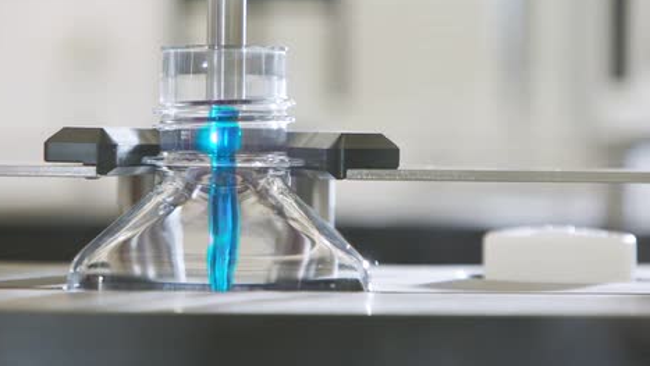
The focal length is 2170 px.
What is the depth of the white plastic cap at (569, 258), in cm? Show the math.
Endpoints: (481, 254), (637, 254)
True size ≈ 4.2 cm
Size in the image = 637 - 481 = 156 px
Distance = focal length · true size / size in the image = 2170 · 4.2 / 156 = 58.4 cm
